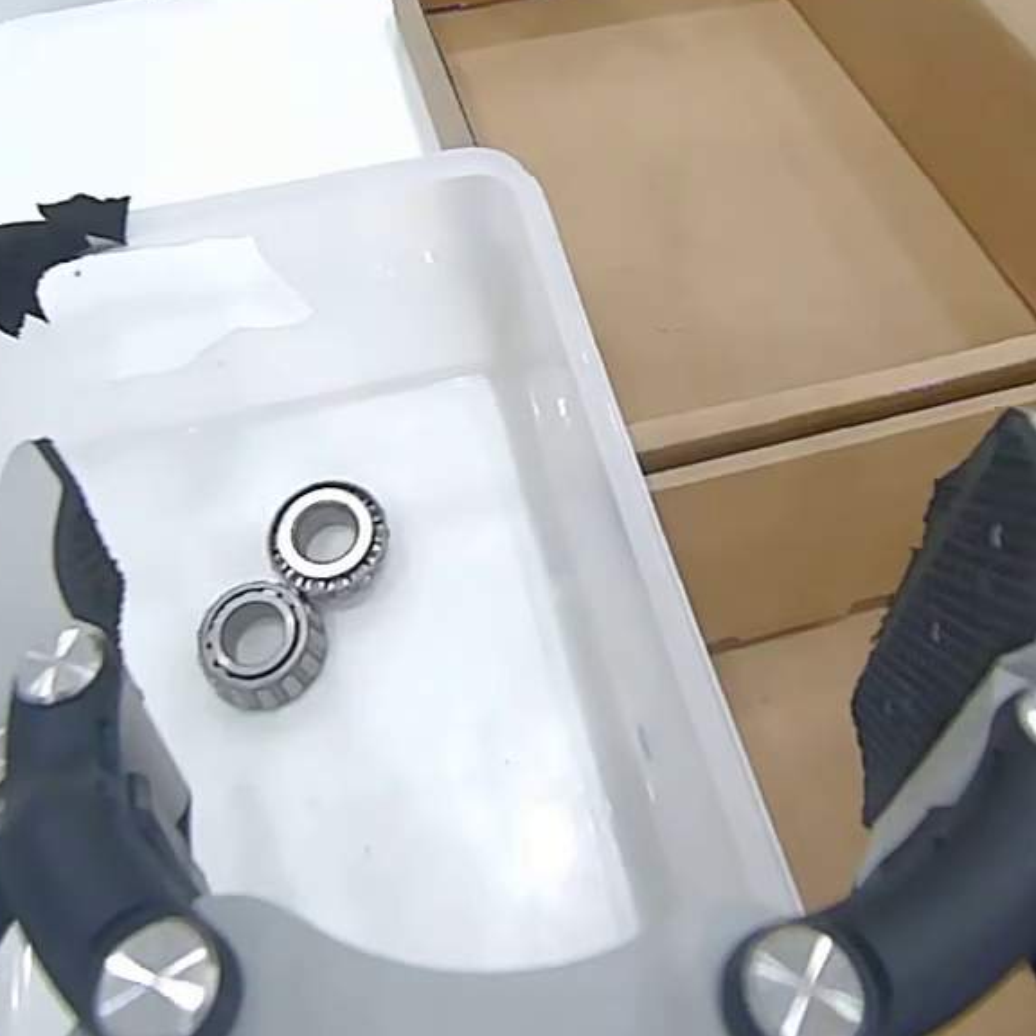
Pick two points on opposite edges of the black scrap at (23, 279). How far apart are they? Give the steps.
True span ≈ 2.9 cm
Edges: (7, 224), (35, 319)
Apparent span = sqrt((35 - 7)^2 + (319 - 224)^2) = 99 px
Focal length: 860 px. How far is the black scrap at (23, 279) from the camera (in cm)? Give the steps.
Depth = focal length * true span / apparent span = 860 * 2.9 / 99 = 25.2 cm
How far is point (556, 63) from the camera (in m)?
0.411
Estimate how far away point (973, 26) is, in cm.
33.3
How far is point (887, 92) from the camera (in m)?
0.379
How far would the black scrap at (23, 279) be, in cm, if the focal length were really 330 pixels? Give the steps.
Depth = focal length * true span / apparent span = 330 * 2.9 / 99 = 9.7 cm
